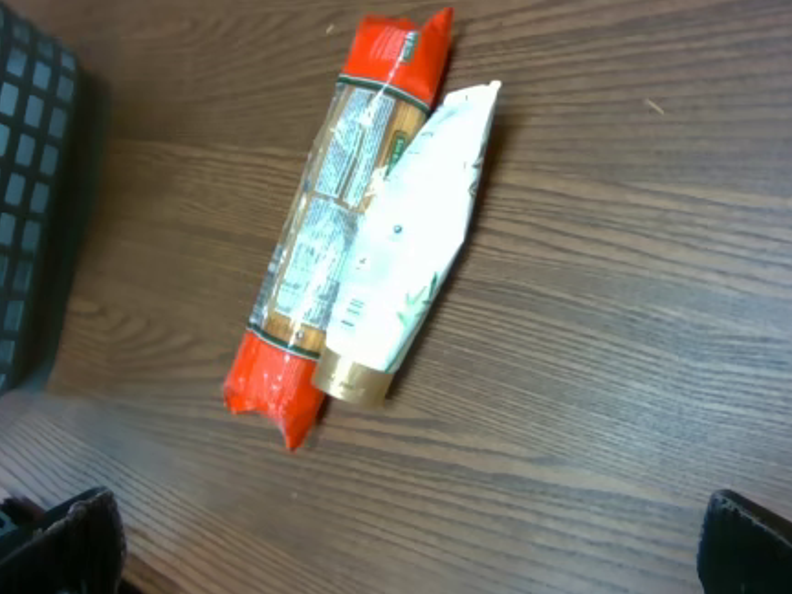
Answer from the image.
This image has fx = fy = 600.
Query: What's the camera depth reading for the long packet seen at (391, 72)?
A: 4.108 m B: 0.849 m C: 1.867 m D: 0.386 m
Result: D: 0.386 m
Query: Tell me the horizontal and vertical moves to align the end effector with the long packet seen at (391, 72).
A: left by 0.014 m; down by 0.049 m B: left by 0.014 m; up by 0.049 m
Result: B: left by 0.014 m; up by 0.049 m
